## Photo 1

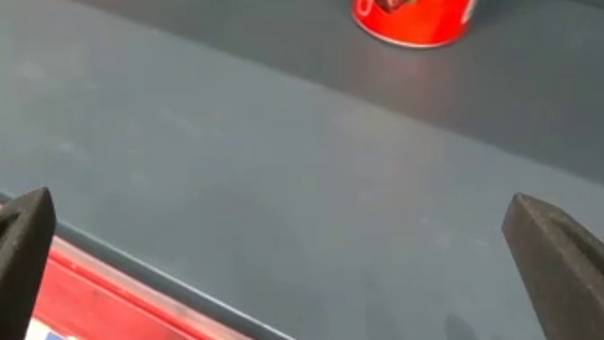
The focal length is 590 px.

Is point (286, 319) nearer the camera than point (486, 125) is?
Yes.
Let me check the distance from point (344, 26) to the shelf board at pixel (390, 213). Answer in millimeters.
142 millimetres.
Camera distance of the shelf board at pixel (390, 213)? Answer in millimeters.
271 millimetres.
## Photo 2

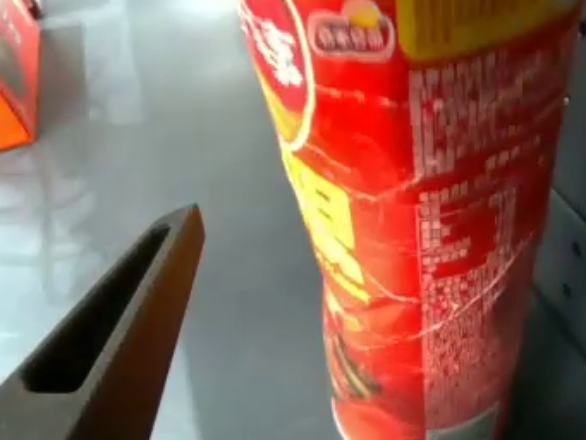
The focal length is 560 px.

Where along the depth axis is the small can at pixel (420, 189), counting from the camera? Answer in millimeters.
96 millimetres.
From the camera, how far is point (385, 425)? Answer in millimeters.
166 millimetres.
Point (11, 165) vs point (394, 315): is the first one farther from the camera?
Yes.
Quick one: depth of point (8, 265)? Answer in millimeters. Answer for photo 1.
91 millimetres.
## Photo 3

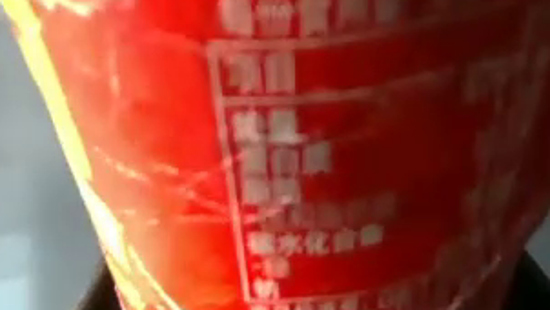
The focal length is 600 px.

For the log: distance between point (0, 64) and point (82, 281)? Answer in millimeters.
150 millimetres.
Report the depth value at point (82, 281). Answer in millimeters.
204 millimetres.
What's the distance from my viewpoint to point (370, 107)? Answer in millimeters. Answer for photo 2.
86 millimetres.
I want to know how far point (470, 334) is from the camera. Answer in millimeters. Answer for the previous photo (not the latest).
128 millimetres.
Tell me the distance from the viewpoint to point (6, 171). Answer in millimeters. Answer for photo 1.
259 millimetres.
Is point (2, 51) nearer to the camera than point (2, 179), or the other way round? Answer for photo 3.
Point (2, 179).
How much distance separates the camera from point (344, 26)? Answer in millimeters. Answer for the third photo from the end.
365 millimetres.
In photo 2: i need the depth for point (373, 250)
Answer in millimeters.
110 millimetres.
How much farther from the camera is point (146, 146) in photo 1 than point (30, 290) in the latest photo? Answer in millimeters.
78 millimetres.
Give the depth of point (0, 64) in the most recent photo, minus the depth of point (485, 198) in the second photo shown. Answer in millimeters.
201 millimetres.
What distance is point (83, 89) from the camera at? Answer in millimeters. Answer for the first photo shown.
300 millimetres.
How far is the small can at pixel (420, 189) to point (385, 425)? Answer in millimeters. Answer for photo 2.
98 millimetres.
